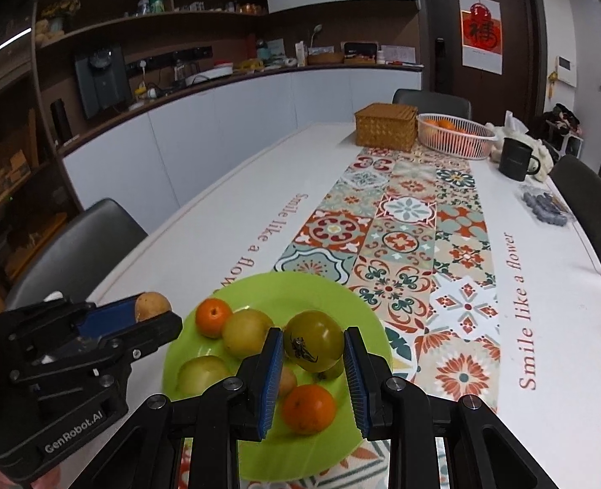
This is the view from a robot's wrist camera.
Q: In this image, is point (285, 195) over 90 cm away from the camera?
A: No.
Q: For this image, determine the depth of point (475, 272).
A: 28.5 cm.
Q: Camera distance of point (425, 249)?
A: 33.0 cm.
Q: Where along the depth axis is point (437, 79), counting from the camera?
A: 151.6 cm.
